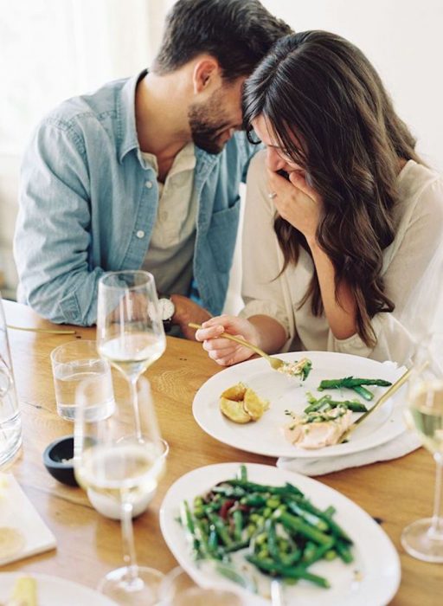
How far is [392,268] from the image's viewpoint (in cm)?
174

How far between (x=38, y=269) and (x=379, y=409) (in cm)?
100

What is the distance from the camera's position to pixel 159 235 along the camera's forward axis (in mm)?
2152

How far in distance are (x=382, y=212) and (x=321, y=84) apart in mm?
336

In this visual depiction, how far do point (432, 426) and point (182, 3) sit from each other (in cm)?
137

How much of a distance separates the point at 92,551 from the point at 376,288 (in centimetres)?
99

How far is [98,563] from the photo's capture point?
94cm

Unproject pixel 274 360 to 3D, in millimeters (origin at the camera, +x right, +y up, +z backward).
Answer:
(102, -111, -1409)

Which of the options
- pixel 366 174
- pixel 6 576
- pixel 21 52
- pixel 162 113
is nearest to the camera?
pixel 6 576

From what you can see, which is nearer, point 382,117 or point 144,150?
point 382,117

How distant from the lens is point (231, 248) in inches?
91.4

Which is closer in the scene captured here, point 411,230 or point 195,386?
point 195,386

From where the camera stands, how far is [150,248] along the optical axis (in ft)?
7.09

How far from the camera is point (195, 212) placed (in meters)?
2.19

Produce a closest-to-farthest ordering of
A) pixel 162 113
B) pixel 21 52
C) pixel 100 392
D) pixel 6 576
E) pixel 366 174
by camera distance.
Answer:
1. pixel 6 576
2. pixel 100 392
3. pixel 366 174
4. pixel 162 113
5. pixel 21 52

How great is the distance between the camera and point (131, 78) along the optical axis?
2059 millimetres

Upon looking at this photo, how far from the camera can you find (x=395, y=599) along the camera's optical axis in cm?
86

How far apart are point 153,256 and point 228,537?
53.2 inches

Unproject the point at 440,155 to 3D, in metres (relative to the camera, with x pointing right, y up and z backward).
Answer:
(0.70, 0.47, -2.36)

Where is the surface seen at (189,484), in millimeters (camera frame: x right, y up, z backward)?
(-45, -253, -1024)

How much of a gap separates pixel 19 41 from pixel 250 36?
1828 mm

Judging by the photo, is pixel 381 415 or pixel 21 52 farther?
pixel 21 52

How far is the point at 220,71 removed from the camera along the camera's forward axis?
188cm
